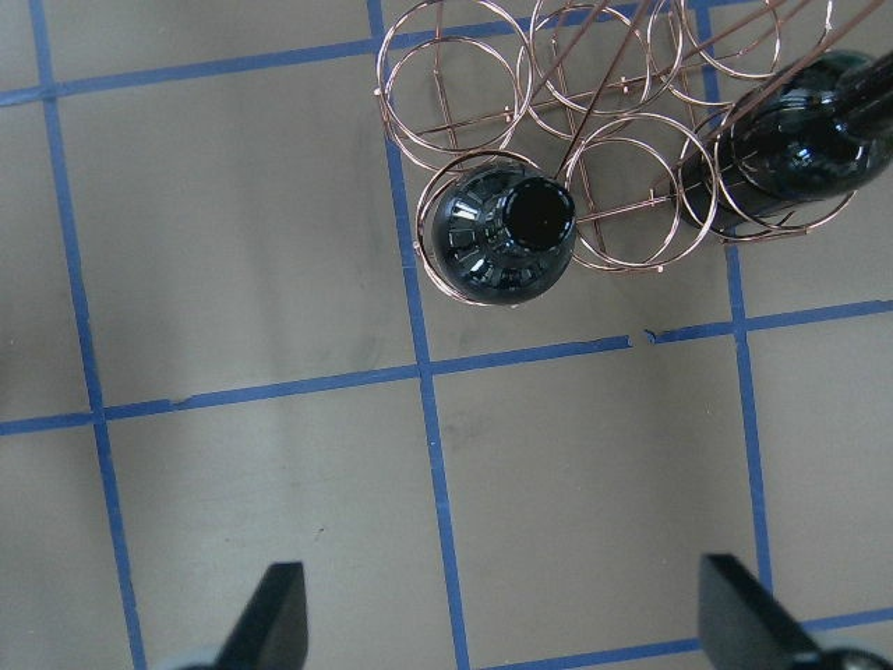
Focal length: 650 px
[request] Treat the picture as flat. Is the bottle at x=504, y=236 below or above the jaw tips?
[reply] above
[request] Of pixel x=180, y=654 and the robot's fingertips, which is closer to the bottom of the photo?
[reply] pixel x=180, y=654
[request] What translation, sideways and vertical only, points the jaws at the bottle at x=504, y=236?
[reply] 7 millimetres right, 87 millimetres up
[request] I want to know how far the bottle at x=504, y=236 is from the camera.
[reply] 229 millimetres
